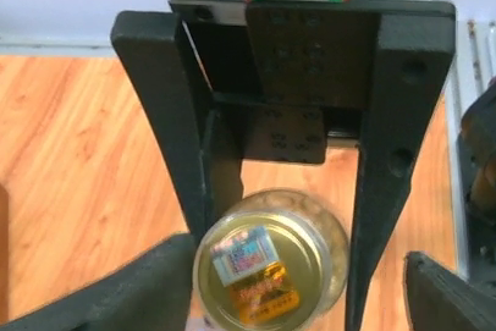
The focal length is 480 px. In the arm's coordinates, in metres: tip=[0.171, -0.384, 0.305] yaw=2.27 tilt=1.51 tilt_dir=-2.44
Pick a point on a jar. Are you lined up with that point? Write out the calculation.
Jar: at (270, 265)
Spot straight below the gripper: (293, 255)
Offset right in the picture ≈ -0.005 m
Offset up in the picture ≈ -0.010 m
Picture right, in the arm's axes = (cos(yaw), sin(yaw)) = (cos(2.27), sin(2.27)) = (-0.644, 0.765)
Picture up, in the arm's axes = (-sin(yaw), cos(yaw)) = (-0.765, -0.644)
Move = offset right · picture right + offset up · picture up = -0.005 · (-0.644, 0.765) + (-0.010) · (-0.765, -0.644) = (0.011, 0.003) m
Target = tip + move = (0.171, -0.384) + (0.011, 0.003) = (0.182, -0.381) m
Length of the move = √(0.011² + 0.003²) = 0.011 m
Lined up (within 0.02 m)? 0.011 < 0.02, so yes
